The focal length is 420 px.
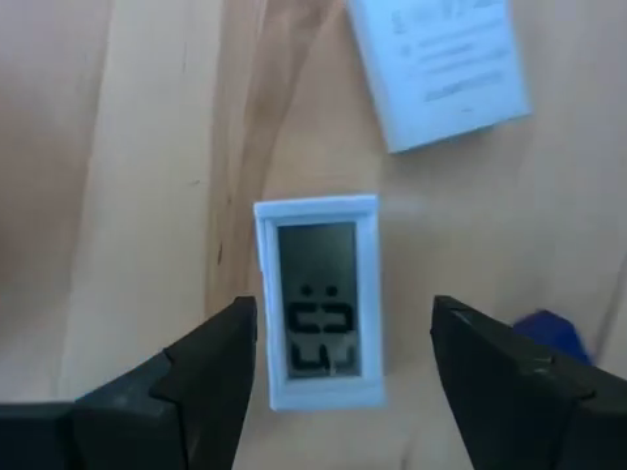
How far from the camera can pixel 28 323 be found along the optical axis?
0.132 m

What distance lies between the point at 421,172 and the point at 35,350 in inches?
5.29

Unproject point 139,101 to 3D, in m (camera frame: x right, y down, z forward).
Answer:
(-0.052, -0.040, 0.124)

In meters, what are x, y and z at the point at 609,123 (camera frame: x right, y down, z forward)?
(0.090, -0.034, 0.129)

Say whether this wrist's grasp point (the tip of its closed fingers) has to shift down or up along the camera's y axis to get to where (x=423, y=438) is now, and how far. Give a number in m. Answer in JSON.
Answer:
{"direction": "down", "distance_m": 0.048}

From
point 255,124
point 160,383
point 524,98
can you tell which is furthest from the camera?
point 255,124

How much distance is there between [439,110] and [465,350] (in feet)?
0.189

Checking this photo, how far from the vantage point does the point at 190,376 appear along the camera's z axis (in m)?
0.064

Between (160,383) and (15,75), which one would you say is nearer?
(160,383)

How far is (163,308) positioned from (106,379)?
0.102 feet

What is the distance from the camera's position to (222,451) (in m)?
0.076

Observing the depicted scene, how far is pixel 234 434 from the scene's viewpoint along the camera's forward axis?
84 millimetres

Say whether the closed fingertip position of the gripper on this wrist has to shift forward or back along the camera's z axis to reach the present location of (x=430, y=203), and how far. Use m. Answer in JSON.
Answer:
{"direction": "forward", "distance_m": 0.021}

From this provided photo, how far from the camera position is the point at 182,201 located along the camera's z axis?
12.9cm

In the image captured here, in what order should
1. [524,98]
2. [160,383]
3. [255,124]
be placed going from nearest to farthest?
[160,383] → [524,98] → [255,124]

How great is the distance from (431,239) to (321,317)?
4.3 centimetres

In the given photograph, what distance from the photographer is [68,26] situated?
12.1 cm

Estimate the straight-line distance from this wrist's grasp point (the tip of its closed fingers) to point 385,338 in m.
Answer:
0.033

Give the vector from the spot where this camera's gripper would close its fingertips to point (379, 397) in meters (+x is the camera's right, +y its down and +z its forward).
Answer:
(0.010, 0.027, 0.013)

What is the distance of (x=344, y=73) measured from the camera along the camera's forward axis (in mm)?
125

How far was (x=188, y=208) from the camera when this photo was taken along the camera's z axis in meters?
0.129

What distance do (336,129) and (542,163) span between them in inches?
2.54

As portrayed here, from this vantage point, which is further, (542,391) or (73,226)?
(73,226)

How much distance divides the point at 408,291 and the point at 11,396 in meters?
0.134

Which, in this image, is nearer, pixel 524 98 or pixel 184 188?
pixel 524 98

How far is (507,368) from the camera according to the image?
0.072m

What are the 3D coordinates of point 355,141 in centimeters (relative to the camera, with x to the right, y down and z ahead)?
(1.3, -2.8, 12.8)
